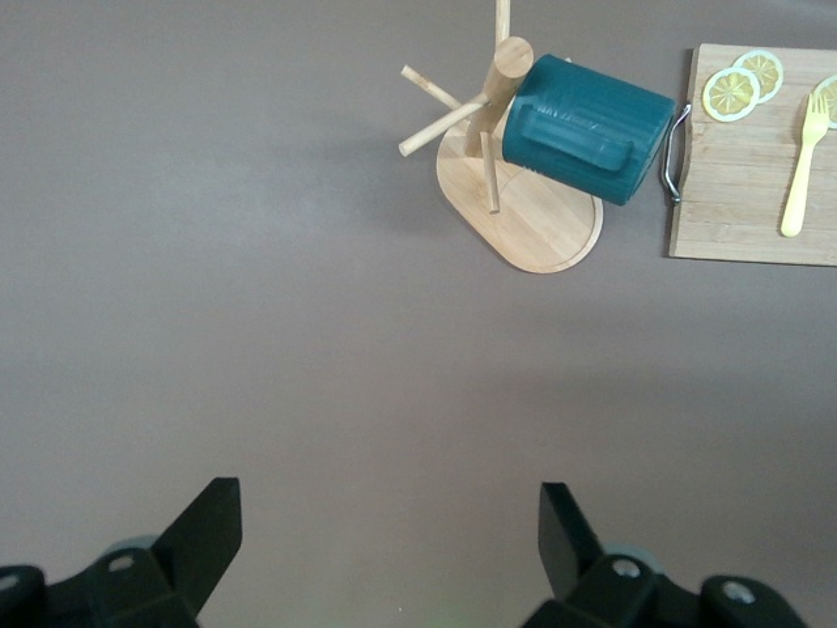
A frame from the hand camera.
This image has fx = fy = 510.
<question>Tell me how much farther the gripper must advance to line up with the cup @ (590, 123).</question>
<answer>Roughly 17.7 centimetres.</answer>
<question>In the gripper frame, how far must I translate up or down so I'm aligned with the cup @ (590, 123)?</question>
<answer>Up by 17.4 centimetres.</answer>
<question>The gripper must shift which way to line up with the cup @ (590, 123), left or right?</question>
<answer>Right.</answer>
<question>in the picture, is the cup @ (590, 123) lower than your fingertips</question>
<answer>No.</answer>
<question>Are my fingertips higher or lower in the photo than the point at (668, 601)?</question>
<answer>Higher.</answer>
